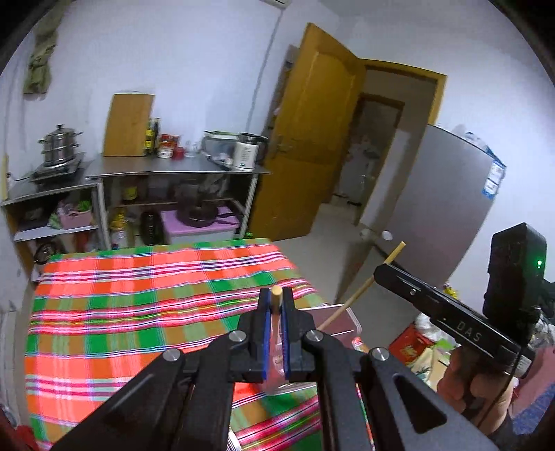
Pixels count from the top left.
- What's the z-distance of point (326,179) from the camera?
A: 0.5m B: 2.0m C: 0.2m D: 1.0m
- B
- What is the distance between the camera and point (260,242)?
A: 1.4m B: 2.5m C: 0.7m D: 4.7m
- C
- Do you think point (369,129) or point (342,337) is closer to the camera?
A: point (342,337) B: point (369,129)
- A
